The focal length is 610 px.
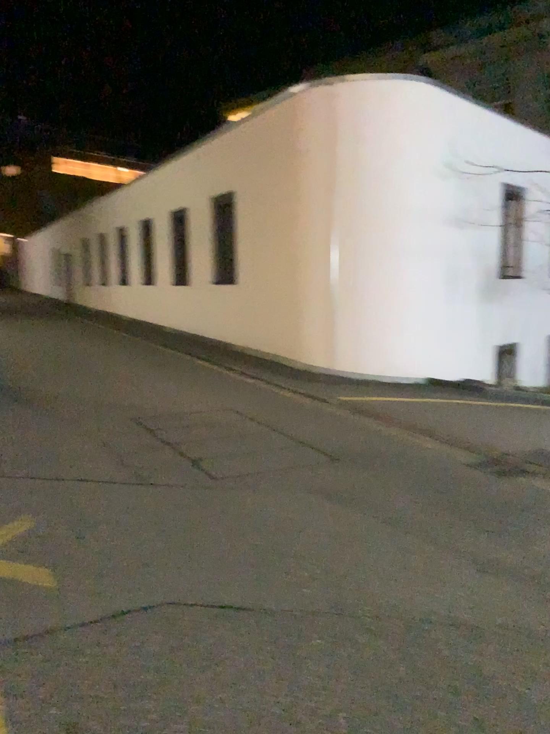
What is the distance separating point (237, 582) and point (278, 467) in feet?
6.10

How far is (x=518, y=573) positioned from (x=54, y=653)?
2.35 m

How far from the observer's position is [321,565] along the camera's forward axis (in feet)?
10.9

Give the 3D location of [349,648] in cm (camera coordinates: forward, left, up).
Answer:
(259, -32, -122)

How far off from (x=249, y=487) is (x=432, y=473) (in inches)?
59.2

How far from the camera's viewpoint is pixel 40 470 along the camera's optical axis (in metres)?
4.64

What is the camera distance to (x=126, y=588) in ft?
9.90

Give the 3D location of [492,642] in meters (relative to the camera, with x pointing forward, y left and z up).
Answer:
(2.66, -0.95, -1.23)

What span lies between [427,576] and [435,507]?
39.6 inches

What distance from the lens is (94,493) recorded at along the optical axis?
423 centimetres

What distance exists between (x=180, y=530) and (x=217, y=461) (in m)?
1.33

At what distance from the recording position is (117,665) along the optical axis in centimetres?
243

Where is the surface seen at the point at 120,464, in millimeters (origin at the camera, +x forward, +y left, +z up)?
(4824, 1213, -833)

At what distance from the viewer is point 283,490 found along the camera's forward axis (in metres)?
4.43

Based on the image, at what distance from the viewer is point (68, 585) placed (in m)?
3.03

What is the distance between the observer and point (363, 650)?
2.57 meters

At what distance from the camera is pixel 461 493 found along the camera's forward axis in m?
4.44
